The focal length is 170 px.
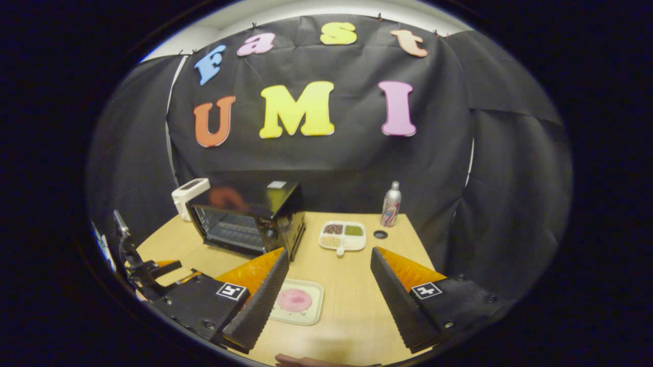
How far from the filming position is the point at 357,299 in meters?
0.30

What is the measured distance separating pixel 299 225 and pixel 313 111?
1.768 feet

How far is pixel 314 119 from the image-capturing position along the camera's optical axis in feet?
2.19

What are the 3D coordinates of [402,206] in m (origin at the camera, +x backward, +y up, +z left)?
(-0.779, -0.116, -0.386)

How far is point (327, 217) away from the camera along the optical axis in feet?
2.30

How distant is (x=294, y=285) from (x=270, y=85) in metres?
0.90

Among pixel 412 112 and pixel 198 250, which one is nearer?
pixel 198 250

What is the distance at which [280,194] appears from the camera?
46.6cm

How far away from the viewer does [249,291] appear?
2.58 inches

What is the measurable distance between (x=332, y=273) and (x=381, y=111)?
730 millimetres

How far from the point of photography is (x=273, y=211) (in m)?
0.37

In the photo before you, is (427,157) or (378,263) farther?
(427,157)

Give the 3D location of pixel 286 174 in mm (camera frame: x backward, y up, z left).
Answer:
(-757, 66, 192)

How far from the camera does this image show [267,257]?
0.12 m

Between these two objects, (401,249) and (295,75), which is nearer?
(401,249)

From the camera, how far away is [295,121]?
2.201 ft

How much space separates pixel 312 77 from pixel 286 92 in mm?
145
